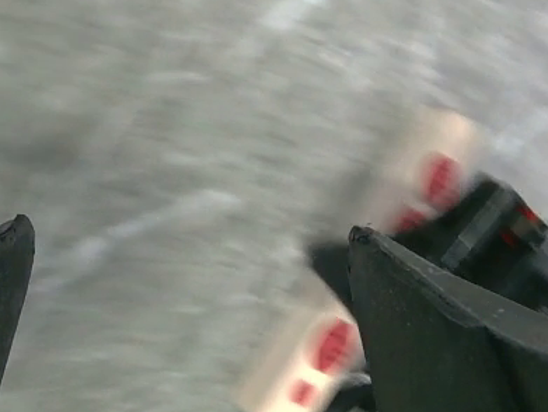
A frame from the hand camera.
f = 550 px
From where the camera is, is the point at column 238, row 81 the more distant one compared to the point at column 285, row 299? (yes/no)
=> No.
I need to know which of the point at column 132, row 379 and the point at column 398, row 405 is farther from the camera.
=> The point at column 132, row 379.
which one is more distant the point at column 42, row 132 or the point at column 374, row 23
=> The point at column 374, row 23.
How far off is the point at column 132, row 379 from the point at column 42, row 132?
=> About 15.1 cm.
